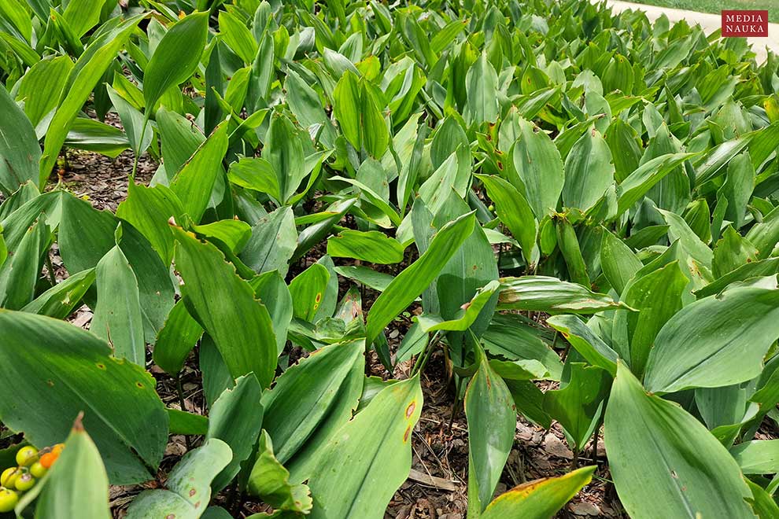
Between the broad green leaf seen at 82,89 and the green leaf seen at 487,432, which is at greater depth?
The broad green leaf
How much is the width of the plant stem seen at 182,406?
4 mm
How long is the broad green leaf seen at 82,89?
199 mm
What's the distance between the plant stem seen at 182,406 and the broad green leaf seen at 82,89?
341 mm
